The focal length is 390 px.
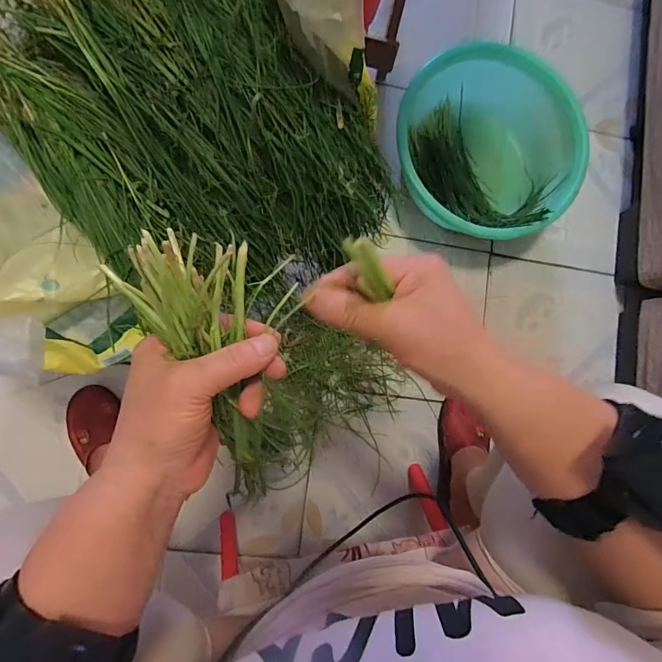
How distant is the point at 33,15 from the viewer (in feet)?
1.215

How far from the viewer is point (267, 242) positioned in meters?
0.460

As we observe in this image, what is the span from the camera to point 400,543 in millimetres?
458

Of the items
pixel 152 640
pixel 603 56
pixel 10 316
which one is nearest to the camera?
pixel 152 640

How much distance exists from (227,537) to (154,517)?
1.523 feet

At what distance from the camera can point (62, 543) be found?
0.195 metres

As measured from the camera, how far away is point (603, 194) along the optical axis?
792 millimetres

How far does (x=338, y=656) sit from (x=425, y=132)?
0.771 m

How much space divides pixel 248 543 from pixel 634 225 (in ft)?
3.007

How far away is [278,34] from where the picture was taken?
38.5 centimetres

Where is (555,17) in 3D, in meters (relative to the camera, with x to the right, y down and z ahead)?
(0.457, -0.637, 0.791)

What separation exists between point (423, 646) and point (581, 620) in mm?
88

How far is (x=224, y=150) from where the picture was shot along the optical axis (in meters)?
0.412

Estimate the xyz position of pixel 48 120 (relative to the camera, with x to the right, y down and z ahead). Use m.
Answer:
(-0.279, -0.208, 0.385)

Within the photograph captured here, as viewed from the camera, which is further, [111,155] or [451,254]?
[451,254]

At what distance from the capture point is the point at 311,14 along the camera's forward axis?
35.5cm

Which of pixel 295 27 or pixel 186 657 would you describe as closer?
pixel 186 657

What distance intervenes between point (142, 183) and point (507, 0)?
0.826 metres

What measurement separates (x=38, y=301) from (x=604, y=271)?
3.049 ft

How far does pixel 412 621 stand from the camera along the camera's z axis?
22.5 centimetres

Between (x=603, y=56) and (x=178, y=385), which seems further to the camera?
(x=603, y=56)

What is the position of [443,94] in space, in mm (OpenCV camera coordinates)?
(207, -435, 716)

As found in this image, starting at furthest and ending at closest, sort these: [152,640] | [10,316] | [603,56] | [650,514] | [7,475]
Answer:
[603,56], [7,475], [10,316], [152,640], [650,514]
